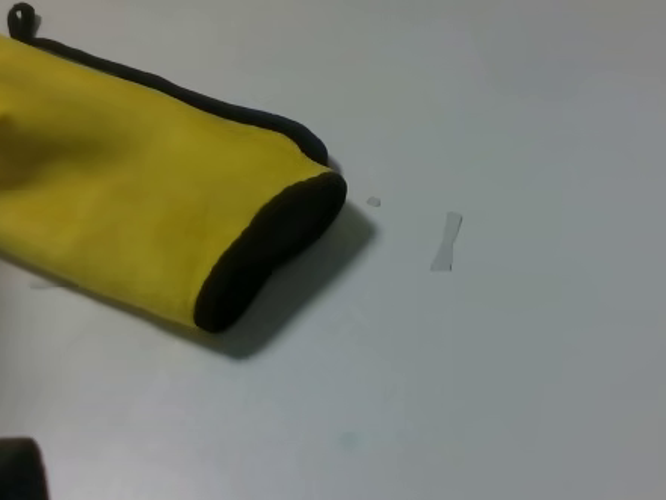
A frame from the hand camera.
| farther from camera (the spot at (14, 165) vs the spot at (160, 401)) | the spot at (14, 165) |
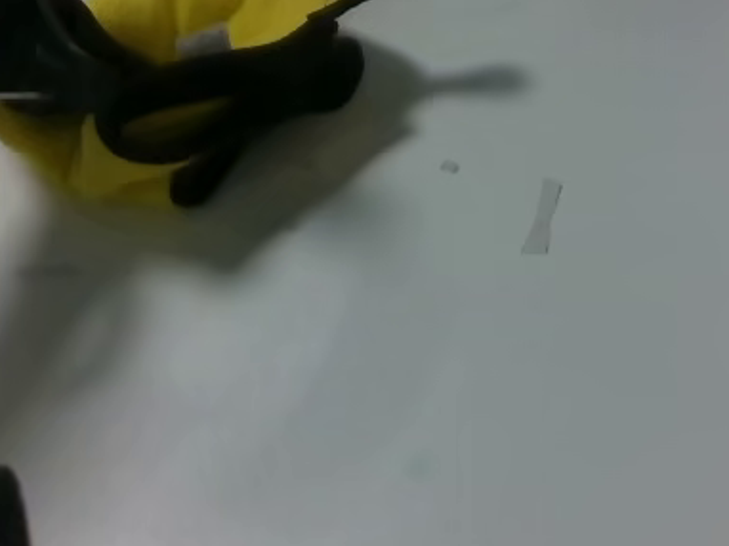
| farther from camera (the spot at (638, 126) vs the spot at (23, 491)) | the spot at (638, 126) |
